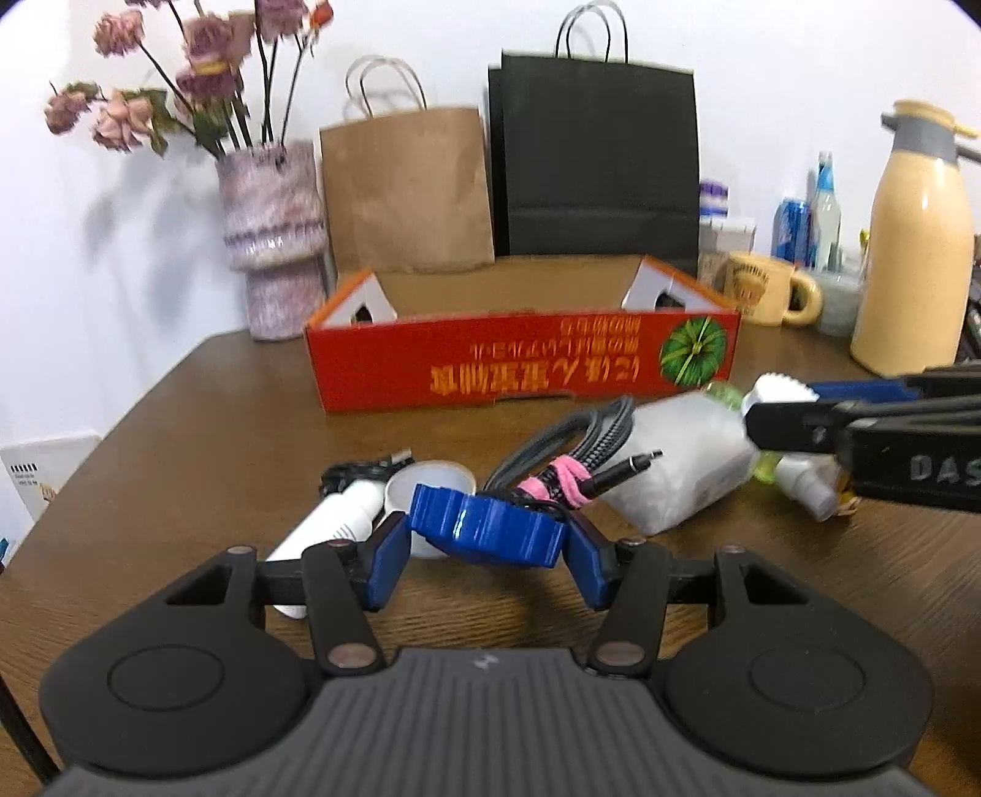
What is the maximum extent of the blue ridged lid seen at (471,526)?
4.7 cm
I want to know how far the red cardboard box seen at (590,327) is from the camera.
31.5 cm
